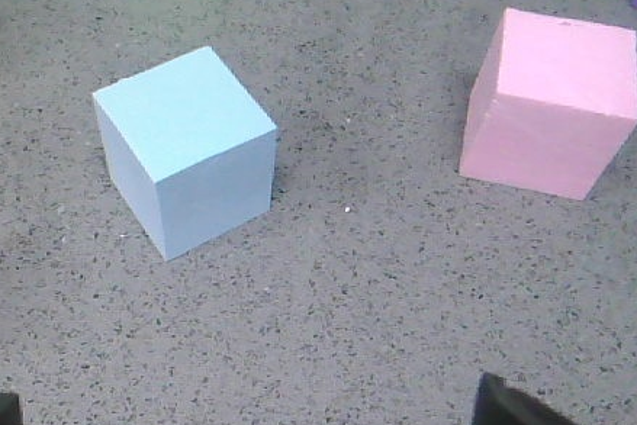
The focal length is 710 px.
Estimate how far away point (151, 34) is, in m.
0.42
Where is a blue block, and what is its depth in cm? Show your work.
Pixel: (187, 137)
Edges: (151, 69), (231, 226)
Size in pixels = sqrt((231 - 151)**2 + (226 - 69)**2) = 176 px
Physical size ~ 8.1 cm
Distance from the camera = focal length * physical size / size in pixels = 710 * 8.1 / 176 = 32.7 cm
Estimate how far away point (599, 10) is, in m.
0.44
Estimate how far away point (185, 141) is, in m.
0.30
